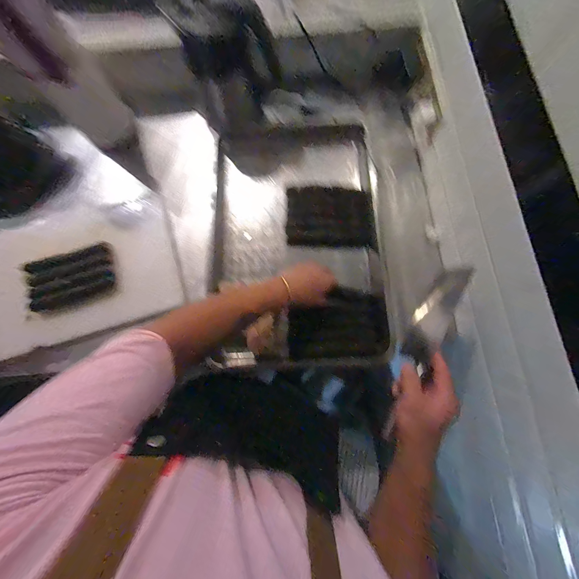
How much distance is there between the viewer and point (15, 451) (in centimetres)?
17.7

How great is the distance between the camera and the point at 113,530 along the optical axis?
15.7cm

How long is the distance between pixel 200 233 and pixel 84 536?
562 mm

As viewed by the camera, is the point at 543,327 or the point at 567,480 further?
the point at 543,327

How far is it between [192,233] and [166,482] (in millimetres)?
540

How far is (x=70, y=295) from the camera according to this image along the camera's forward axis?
56.6 cm

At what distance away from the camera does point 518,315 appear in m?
0.415

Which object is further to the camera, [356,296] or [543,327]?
[356,296]

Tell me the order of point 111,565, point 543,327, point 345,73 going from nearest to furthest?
point 111,565 → point 543,327 → point 345,73

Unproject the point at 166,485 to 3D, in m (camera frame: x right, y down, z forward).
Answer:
(-0.094, 0.150, 0.190)

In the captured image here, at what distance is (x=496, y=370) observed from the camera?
0.432 meters

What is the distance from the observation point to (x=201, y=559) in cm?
16.3

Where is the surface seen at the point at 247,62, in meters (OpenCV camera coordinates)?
(-0.102, -0.551, 0.601)

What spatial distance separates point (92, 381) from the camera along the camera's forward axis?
24.4cm

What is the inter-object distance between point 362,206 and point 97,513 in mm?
619

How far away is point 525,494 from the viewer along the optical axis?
326 millimetres

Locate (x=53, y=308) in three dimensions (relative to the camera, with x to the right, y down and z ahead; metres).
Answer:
(-0.530, 0.042, 0.556)

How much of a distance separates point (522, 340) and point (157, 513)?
1.727 feet

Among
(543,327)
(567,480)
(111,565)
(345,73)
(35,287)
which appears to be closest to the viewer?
(111,565)

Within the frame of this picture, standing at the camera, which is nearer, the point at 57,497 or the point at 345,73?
the point at 57,497

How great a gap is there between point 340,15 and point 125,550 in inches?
37.80

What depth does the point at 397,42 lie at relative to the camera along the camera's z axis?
24.40 inches
